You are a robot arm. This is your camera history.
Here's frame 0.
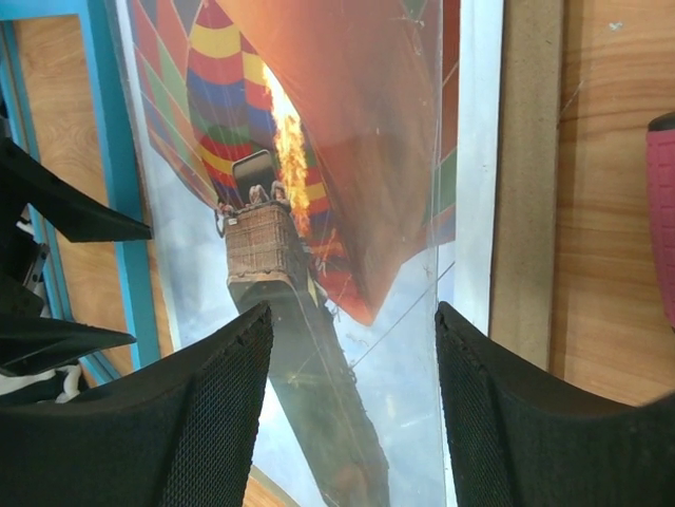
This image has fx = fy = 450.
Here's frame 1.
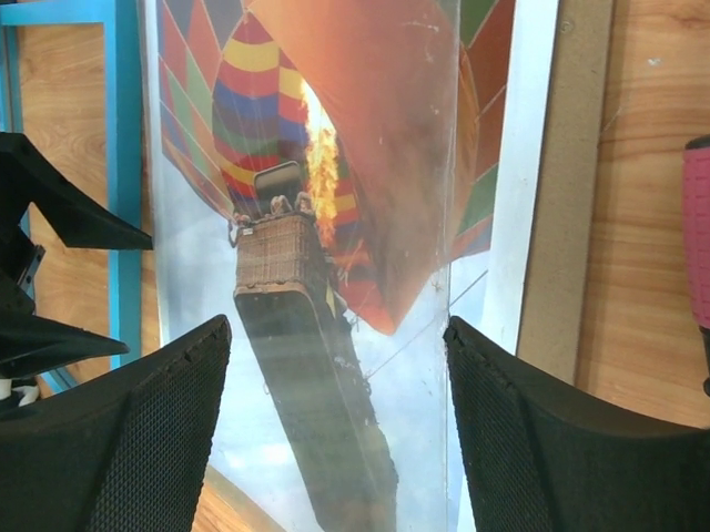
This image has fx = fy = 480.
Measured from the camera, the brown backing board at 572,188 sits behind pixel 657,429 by ten centimetres.
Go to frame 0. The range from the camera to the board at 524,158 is fourteen centimetres.
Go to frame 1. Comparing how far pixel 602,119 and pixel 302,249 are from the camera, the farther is pixel 302,249.
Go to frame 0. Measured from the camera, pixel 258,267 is twenty-eight centimetres away.
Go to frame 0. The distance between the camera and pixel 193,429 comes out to nine centimetres.
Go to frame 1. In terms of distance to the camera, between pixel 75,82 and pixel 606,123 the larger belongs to pixel 75,82.
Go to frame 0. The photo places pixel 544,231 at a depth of fourteen centimetres.
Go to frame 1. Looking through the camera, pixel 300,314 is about twenty-eight centimetres away.
